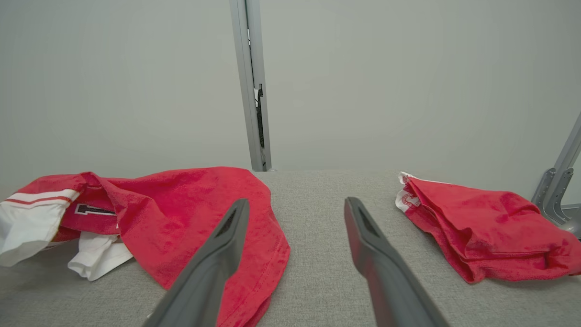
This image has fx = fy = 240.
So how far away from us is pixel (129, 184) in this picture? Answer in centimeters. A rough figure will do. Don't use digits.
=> Twenty-seven centimetres.
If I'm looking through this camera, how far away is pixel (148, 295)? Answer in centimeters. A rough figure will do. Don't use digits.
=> Twenty-two centimetres.
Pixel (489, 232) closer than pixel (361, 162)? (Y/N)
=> Y.
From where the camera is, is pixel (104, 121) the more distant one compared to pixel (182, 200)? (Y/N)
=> Y.
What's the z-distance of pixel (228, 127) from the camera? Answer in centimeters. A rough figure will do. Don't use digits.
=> Seventy-one centimetres.
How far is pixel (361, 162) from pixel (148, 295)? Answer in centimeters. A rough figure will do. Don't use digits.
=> Sixty-seven centimetres.
